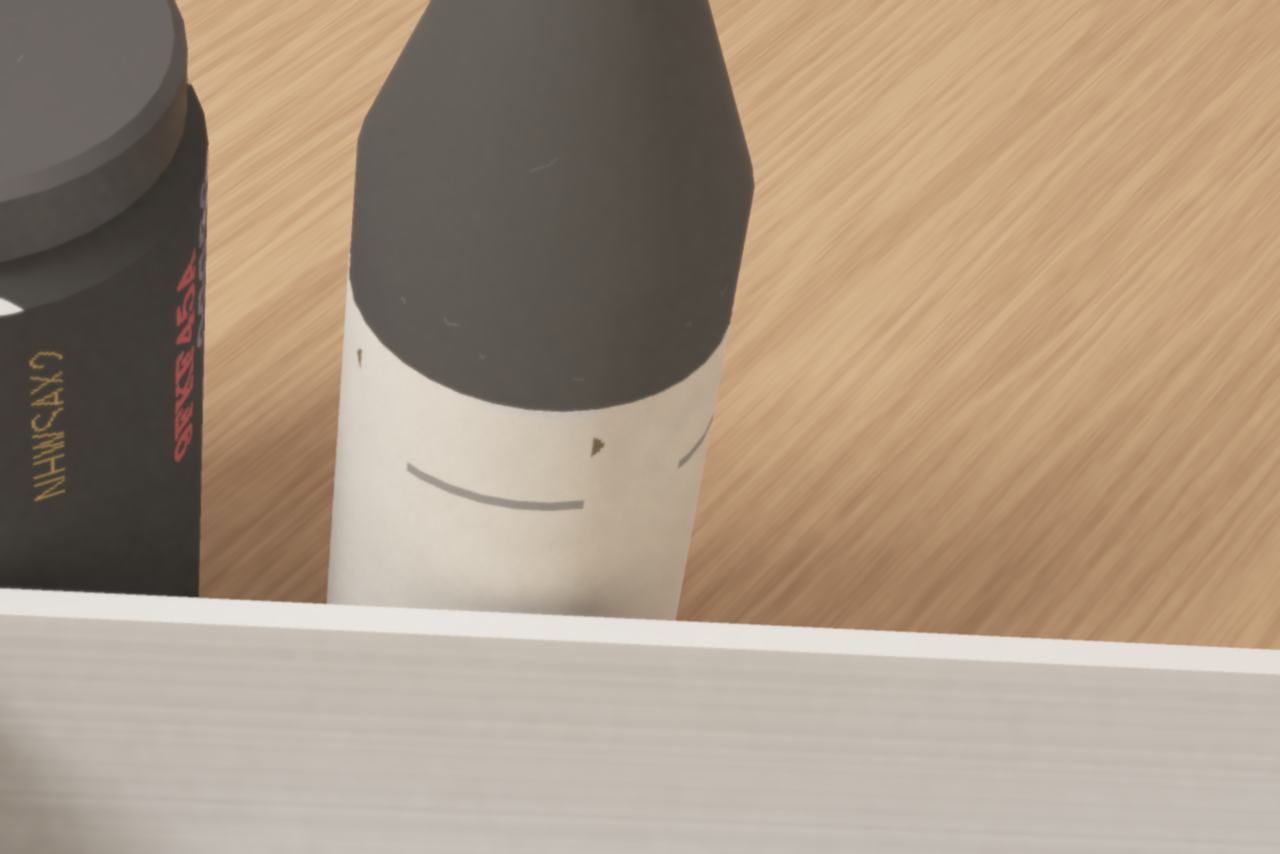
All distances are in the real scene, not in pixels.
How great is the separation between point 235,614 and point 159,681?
0.71 inches

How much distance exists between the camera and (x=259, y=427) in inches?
23.41

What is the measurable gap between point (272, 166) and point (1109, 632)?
21.1 centimetres

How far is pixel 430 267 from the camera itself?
42.8cm

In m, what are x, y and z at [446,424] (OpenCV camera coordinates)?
(-0.029, 0.000, 0.446)

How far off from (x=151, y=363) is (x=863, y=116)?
0.276 metres

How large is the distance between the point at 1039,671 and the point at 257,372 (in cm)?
20.1

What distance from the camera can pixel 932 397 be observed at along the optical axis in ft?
2.049

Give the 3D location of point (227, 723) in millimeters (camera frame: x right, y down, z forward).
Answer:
(-66, 47, 472)

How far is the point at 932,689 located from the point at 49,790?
144 mm

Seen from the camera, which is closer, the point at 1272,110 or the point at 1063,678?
the point at 1063,678

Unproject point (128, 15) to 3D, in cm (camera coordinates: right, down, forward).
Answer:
(-7.7, -6.2, 44.6)

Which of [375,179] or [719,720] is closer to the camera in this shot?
[375,179]

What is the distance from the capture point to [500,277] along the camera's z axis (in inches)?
16.69

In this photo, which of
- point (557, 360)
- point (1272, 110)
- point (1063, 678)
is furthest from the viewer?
point (1272, 110)

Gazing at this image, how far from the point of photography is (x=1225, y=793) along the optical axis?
495mm

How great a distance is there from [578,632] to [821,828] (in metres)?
0.063

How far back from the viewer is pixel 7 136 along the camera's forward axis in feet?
1.385

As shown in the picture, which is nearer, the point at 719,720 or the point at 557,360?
the point at 557,360

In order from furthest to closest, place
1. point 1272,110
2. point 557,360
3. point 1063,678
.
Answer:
point 1272,110
point 1063,678
point 557,360

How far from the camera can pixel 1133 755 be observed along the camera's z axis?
487 millimetres

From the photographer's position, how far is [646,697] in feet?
1.549

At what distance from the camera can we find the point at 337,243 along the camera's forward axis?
0.638m
